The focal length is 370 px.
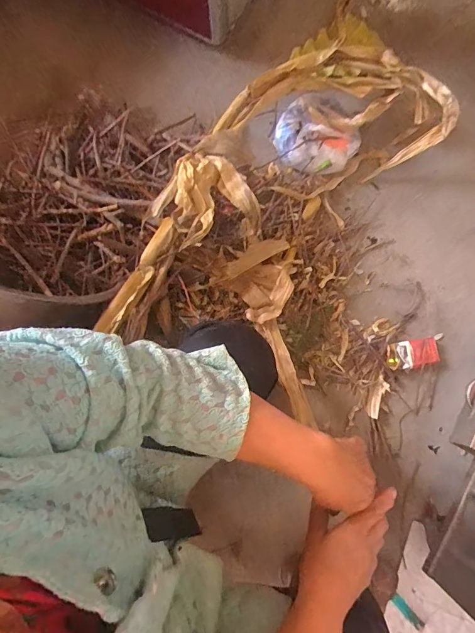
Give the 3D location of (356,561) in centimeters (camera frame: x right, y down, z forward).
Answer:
(12.4, 25.6, 38.9)

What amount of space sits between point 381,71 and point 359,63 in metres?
0.052

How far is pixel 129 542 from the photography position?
31.6 centimetres

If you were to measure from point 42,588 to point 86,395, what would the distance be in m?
0.119

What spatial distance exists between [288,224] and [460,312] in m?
0.443

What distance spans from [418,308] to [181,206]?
22.74 inches

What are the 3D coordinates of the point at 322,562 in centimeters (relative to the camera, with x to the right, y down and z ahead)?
(8.8, 25.5, 38.8)

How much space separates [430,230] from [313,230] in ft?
0.950

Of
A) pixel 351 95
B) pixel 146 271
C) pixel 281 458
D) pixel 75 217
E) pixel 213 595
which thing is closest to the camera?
pixel 281 458

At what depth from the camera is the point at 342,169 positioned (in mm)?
910

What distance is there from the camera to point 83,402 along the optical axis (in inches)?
11.06

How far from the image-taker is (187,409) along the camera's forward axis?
0.353 metres

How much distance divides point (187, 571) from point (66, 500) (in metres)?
0.242

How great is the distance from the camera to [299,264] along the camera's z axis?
0.835 metres

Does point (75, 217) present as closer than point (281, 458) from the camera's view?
No

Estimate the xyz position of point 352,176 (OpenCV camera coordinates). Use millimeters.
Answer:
(278, -340, 904)

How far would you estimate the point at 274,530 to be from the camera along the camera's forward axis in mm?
775

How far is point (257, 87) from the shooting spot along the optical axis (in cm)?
76.4

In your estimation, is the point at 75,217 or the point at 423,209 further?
the point at 423,209

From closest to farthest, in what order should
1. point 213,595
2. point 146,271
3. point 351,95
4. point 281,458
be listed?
1. point 281,458
2. point 213,595
3. point 146,271
4. point 351,95

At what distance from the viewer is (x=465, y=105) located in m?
0.934

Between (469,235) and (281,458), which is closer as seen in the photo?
(281,458)

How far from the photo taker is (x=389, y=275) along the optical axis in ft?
2.876
